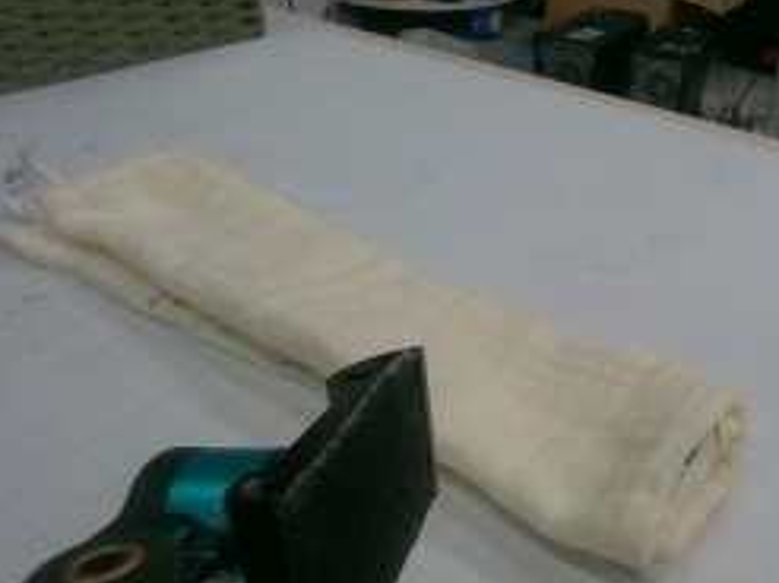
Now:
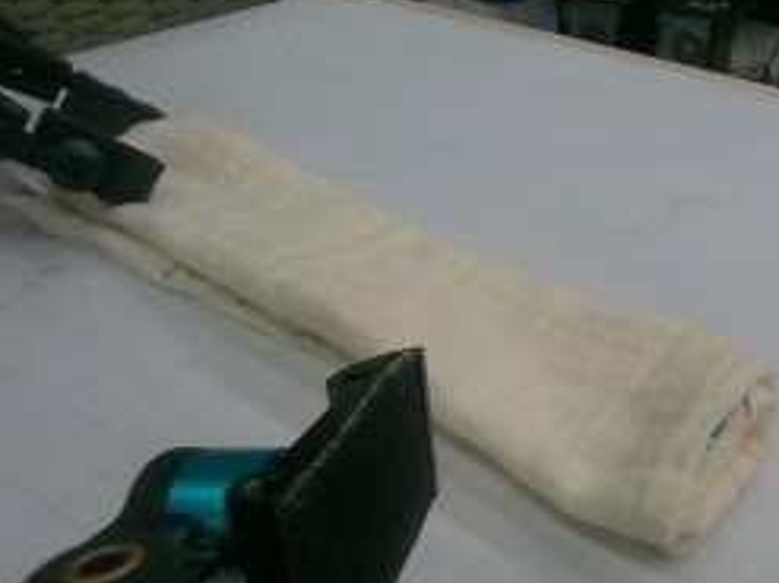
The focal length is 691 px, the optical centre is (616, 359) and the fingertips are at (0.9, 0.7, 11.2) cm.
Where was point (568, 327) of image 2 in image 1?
[547, 359]
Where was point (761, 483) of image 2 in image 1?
[730, 508]
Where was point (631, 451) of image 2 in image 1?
[607, 477]
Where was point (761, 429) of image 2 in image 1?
[730, 457]
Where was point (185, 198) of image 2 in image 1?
[172, 229]
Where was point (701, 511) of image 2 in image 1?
[674, 534]
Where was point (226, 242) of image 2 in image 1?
[213, 272]
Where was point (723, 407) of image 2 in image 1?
[695, 435]
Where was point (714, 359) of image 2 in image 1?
[686, 390]
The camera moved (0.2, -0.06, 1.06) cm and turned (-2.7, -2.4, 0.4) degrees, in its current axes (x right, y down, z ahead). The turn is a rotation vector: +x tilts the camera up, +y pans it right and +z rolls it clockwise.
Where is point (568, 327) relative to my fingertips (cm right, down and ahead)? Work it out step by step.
In image 1: (547, 359)
Lens distortion: small
With the camera's turn undone = (547, 359) rotated by (2.7, 2.4, -0.4) degrees = (576, 327)
Disparity in x = 576 - 568 = 8 px, too small to triangulate
Depth by eye ~ 22.4 cm
Right of the camera = (x - centre x) * depth / focal length = (568 - 616) * 22.4 / 691 = -1.6 cm
Down from the camera = (y - centre y) * depth / focal length = (327 - 359) * 22.4 / 691 = -1.0 cm
From the fingertips = (right, down, depth) - fingertips = (-1.6, -1.0, 22.4) - (0.9, 0.7, 11.2) = (-2.5, -1.7, 11.2) cm
Would the fingertips close on that exact spot? no
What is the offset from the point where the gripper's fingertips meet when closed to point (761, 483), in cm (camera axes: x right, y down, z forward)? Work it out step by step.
In image 1: (730, 508)
Lens distortion: small
With the camera's turn undone = (730, 508) rotated by (2.7, 2.4, -0.4) degrees = (760, 474)
Disparity in y = 474 - 483 = -9 px, too small to triangulate
Depth by eye ~ 20.7 cm
Right of the camera = (x - centre x) * depth / focal length = (761 - 616) * 20.7 / 691 = 4.3 cm
Down from the camera = (y - centre y) * depth / focal length = (483 - 359) * 20.7 / 691 = 3.7 cm
From the fingertips = (right, down, depth) - fingertips = (4.3, 3.7, 20.7) - (0.9, 0.7, 11.2) = (3.4, 3.0, 9.5) cm
Would the fingertips close on that exact spot? no
